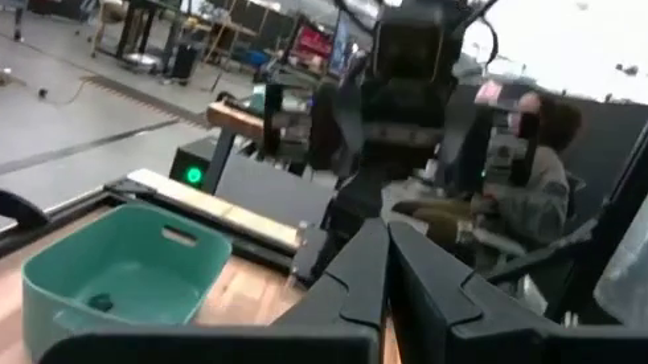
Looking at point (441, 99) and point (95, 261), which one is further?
point (95, 261)

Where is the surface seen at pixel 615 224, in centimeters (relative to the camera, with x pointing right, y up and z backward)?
(43.3, -6.3, -60.7)

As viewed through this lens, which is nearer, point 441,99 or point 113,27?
point 441,99

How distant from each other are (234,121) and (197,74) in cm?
436.2

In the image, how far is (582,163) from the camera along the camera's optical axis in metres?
3.26

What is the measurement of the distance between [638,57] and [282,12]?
3987mm

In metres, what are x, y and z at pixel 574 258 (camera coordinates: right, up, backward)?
(0.381, -0.117, -0.629)

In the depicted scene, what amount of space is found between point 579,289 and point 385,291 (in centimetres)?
70.0

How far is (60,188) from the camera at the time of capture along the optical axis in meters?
2.48

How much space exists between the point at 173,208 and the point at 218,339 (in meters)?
0.74

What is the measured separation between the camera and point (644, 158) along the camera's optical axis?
1.904 ft

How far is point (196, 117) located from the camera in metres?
4.76

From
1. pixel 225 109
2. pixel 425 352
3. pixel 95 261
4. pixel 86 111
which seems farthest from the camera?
pixel 86 111

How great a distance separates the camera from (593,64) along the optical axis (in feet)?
13.89

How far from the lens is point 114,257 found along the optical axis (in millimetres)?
535

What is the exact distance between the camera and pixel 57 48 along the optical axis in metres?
5.25

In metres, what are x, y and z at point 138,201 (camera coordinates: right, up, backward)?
(-0.292, -0.031, -0.696)

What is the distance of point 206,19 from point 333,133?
18.875 ft

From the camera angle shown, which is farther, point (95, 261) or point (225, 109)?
point (225, 109)

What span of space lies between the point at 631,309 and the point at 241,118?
7.588 feet

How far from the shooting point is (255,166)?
1.67 metres

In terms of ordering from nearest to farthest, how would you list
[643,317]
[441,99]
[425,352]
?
[425,352]
[441,99]
[643,317]

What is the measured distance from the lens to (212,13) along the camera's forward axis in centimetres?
544.4
